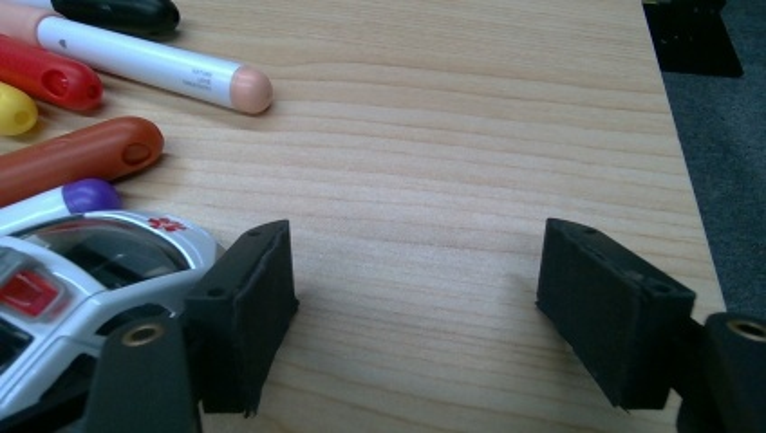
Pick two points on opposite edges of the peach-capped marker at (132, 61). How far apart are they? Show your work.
Physical span ≈ 1.4 cm
Opposite edges: (128, 78), (139, 40)
Apparent span = √((139 − 128)² + (78 − 40)²) = 40 px
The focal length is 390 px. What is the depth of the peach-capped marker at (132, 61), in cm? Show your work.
Distance = focal length × physical span / apparent span = 390 × 1.4 / 40 = 13.7 cm
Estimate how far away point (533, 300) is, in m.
0.108
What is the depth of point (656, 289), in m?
0.062
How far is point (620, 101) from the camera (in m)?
0.145
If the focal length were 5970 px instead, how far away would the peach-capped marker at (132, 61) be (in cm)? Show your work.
Distance = focal length × physical span / apparent span = 5970 × 1.4 / 40 = 208.9 cm
